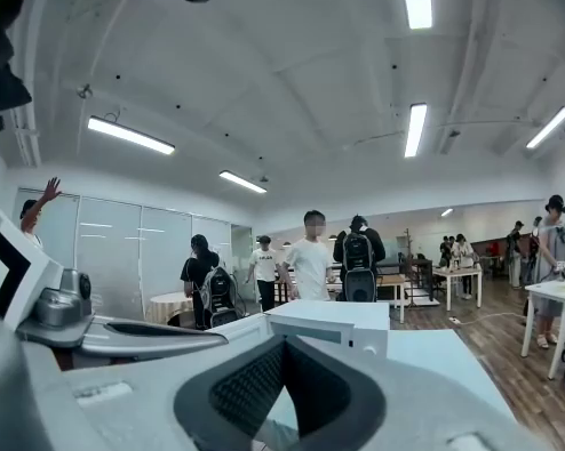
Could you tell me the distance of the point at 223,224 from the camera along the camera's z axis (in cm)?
434.9

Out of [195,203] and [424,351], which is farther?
[195,203]

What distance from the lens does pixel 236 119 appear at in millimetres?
2823

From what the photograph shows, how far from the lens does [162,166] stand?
319.8 cm

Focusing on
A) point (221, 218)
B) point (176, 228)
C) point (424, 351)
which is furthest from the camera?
point (221, 218)

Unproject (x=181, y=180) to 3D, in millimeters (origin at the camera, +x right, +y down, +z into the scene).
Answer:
(-2246, -1038, 3555)

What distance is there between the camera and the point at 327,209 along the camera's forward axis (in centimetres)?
433.9

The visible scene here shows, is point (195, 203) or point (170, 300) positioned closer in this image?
point (170, 300)

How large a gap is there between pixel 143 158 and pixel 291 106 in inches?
114.70

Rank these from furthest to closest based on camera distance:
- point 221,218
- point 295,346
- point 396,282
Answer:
point 221,218 → point 396,282 → point 295,346

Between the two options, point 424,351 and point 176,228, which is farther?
point 176,228

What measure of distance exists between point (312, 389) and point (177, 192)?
4166 millimetres

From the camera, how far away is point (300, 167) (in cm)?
462.3

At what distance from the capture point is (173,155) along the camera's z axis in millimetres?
3253

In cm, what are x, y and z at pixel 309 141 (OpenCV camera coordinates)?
(55.9, -181.3, 353.0)

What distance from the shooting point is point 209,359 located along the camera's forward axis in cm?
6.2

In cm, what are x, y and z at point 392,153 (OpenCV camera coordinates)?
(260.3, -179.0, 362.0)

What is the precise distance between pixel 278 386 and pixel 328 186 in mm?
4565

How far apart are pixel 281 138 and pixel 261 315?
11.677 feet

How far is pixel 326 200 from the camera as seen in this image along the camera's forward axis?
4.362 m

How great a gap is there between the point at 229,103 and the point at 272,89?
0.715 metres

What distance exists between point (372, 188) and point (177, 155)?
4.407 metres

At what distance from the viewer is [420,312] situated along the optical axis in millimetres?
2557
